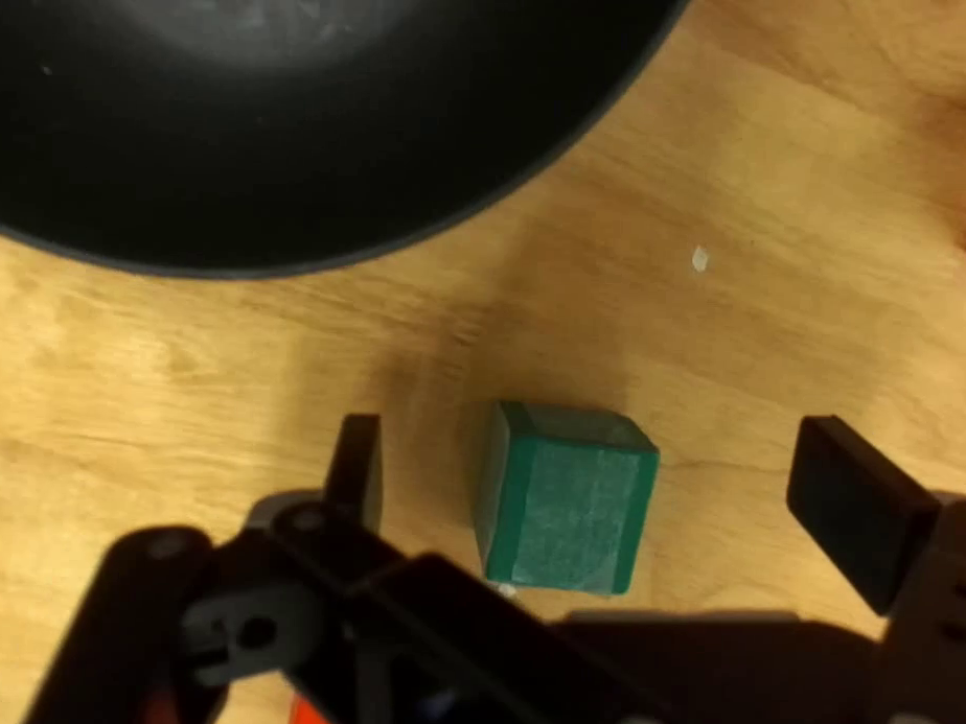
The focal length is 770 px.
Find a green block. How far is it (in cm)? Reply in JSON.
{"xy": [575, 512], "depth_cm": 18.4}
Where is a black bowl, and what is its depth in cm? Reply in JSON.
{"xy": [224, 197], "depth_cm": 15.1}
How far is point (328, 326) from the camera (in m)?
0.20
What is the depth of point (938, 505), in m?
0.12
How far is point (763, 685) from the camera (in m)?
0.09
